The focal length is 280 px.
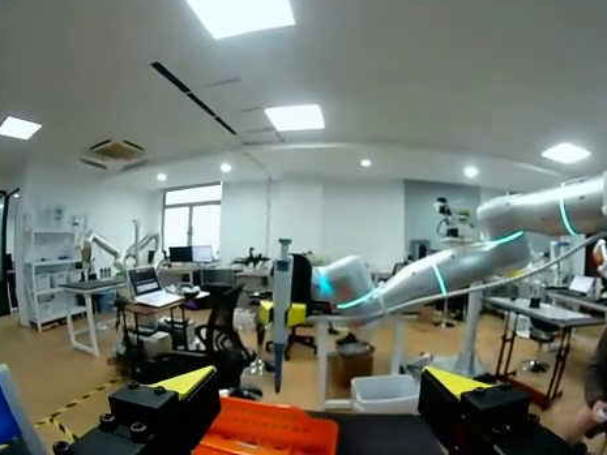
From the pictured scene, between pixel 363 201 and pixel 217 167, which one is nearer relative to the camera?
pixel 217 167

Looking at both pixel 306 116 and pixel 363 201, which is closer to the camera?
pixel 306 116

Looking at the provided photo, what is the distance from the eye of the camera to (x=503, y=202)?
1.557 ft

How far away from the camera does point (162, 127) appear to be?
2972 mm

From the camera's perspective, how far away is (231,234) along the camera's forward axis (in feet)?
18.061

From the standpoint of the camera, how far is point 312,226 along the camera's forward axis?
5.281 m

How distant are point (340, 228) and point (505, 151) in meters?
3.273

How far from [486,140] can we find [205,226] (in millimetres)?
5315

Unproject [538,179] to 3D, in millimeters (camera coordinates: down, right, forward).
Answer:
(-1097, 4217, 3670)

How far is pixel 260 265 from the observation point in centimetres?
452.9

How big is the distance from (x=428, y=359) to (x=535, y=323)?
1.263 metres

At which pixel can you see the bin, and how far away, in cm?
(266,442), 42.6 cm

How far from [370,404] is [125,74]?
3.059 meters

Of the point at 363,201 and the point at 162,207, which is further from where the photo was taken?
the point at 162,207

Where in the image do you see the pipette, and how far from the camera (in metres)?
[281,316], 0.360 metres

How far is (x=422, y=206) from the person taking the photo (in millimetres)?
5112

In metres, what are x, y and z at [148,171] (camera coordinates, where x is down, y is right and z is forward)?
(-1.090, -2.751, 4.333)

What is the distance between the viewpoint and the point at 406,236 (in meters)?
5.095

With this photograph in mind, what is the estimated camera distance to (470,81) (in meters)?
1.869
